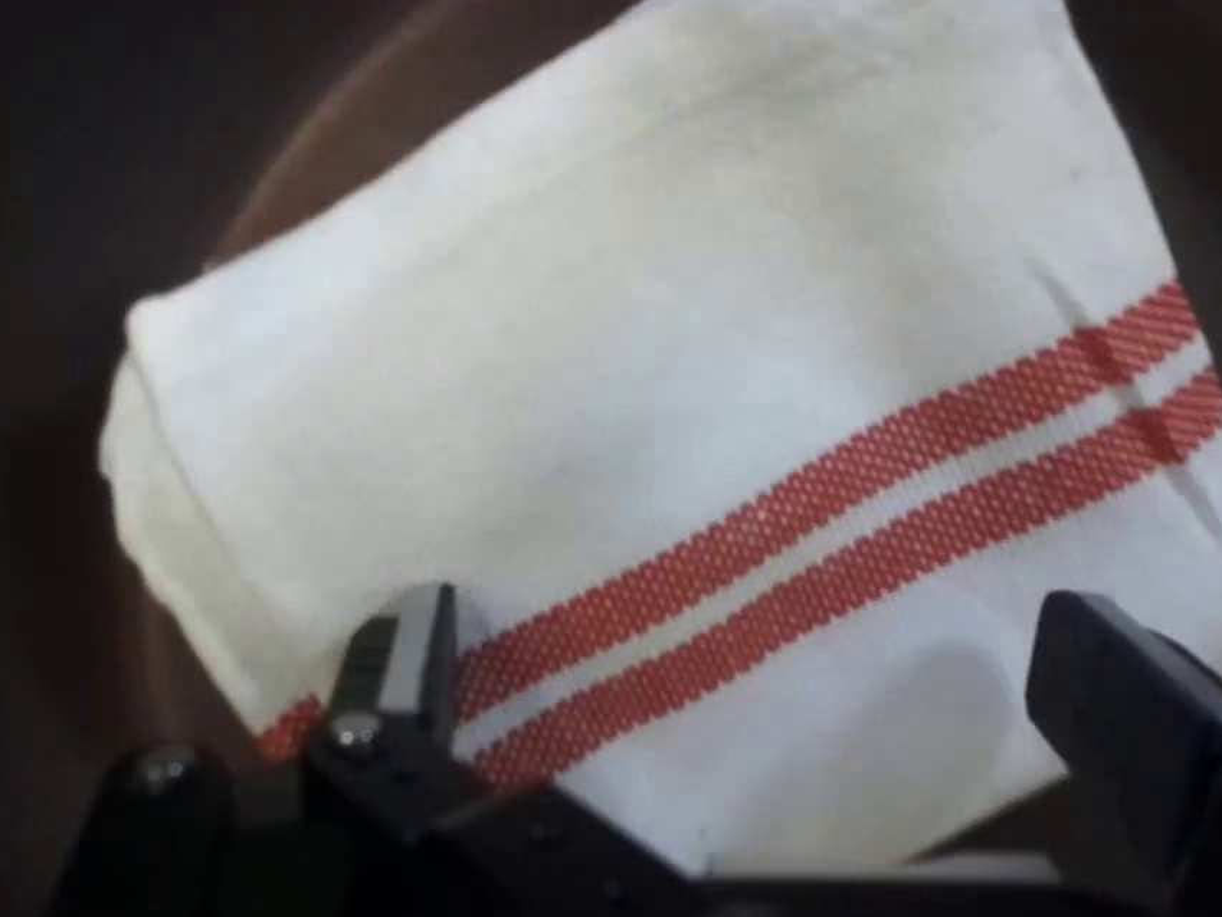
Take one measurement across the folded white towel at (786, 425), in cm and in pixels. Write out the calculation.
Actual span ≈ 15.3 cm
Endpoints: (249, 724), (1159, 218)
Span in the image = √((1159 - 249)² + (724 - 218)²) = 1041 px
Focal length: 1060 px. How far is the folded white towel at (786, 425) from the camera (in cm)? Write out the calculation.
Depth = focal length × actual span / span in the image = 1060 × 15.3 / 1041 = 15.6 cm
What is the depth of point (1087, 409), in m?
0.154
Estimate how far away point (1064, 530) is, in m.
0.160
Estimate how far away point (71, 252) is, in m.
0.164
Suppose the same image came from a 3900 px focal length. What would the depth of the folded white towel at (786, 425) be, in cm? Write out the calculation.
Depth = focal length × actual span / span in the image = 3900 × 15.3 / 1041 = 57.3 cm
